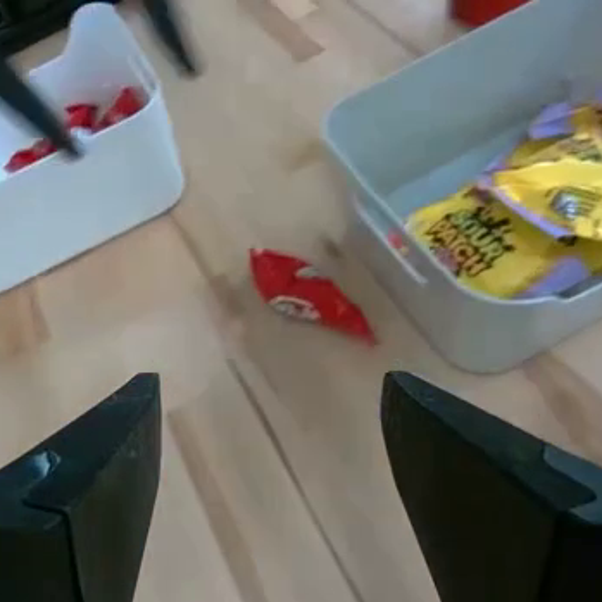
From the tips of the fingers, how far forward along the approach axis is the yellow Sour Patch packet located at (x=564, y=181)? Measure in inches.

Estimated 6.4 inches.

From the tips of the fingers, how far forward along the approach axis is the red packet located at (x=299, y=292)? Measure in inches.

Estimated 7.2 inches.

How far is the yellow Sour Patch packet located at (x=564, y=181) displaced vertically from the end effector's aim, in the end effector frame? Measure in inches.

About 0.8 inches up.

If I wanted my jaws lined up with the red packet located at (x=299, y=292), how far would I slide sideways? Measure in inches.

Maybe 0.9 inches to the right.

How much lateral travel brings the tool tip in line with the yellow Sour Patch packet located at (x=564, y=181)? Measure in inches.

Roughly 5.5 inches to the right for the yellow Sour Patch packet located at (x=564, y=181).

